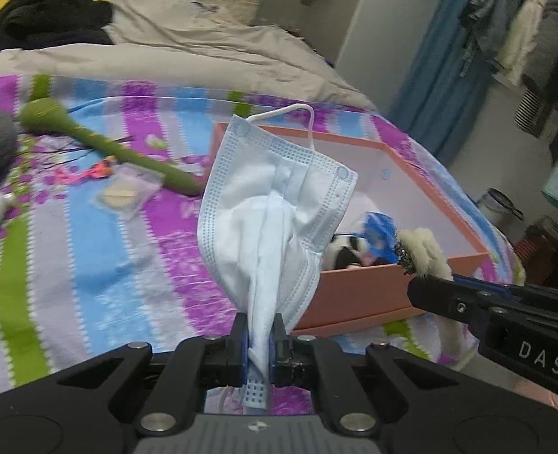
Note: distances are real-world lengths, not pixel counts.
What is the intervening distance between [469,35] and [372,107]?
1048mm

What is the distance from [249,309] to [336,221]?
8.6 centimetres

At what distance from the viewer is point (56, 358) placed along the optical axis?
262 mm

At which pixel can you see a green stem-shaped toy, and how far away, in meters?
(111, 149), 0.531 meters

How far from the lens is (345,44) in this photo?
1905 millimetres

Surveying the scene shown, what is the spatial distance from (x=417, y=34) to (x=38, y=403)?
273.8cm

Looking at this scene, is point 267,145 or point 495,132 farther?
point 495,132

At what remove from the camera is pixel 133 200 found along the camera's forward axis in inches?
18.58

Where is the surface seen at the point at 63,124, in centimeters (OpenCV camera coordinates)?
(-41.1, -20.5, 53.6)

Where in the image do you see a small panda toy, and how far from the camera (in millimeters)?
(346, 248), 445 millimeters

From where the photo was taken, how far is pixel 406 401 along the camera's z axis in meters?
0.064

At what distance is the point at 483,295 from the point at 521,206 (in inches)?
95.21

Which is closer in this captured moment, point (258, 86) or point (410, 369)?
point (410, 369)

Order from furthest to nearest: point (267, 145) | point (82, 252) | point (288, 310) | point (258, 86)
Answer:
1. point (258, 86)
2. point (82, 252)
3. point (267, 145)
4. point (288, 310)

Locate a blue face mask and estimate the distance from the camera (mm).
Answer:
[274,212], 192 mm

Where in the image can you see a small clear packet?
[124,192]

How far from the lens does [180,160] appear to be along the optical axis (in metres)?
0.585

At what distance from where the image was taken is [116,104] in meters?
0.639

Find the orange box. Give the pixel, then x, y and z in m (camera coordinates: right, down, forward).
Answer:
[355, 296], at (0.081, 0.072, 0.346)

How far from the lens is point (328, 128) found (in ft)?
2.972

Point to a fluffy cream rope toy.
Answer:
(425, 248)

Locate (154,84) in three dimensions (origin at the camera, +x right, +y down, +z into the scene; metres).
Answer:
(-0.283, -0.335, 0.700)

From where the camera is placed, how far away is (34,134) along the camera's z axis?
52.3cm
